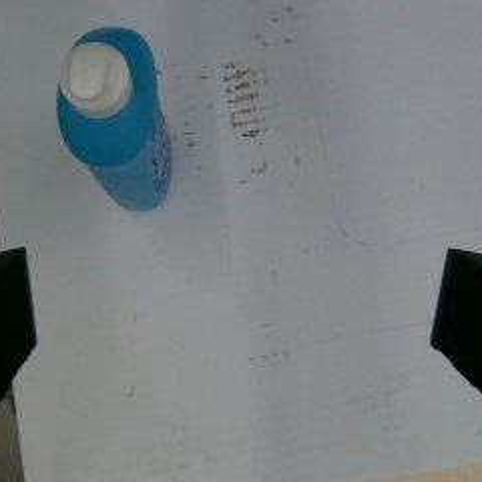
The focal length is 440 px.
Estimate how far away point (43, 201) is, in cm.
38.8
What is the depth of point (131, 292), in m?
0.382
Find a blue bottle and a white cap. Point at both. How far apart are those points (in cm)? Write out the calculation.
Blue bottle: pixel (109, 105), depth ≈ 20.4 cm
White cap: pixel (97, 75), depth ≈ 19.3 cm
Difference across the image ≈ 1.1 cm
Depth difference = 20.4 - 19.3 = 1.1 cm
Distance = √(difference across the image² + depth difference²) = √(1.1² + 1.1²) = 1.6 cm
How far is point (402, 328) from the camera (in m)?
0.376
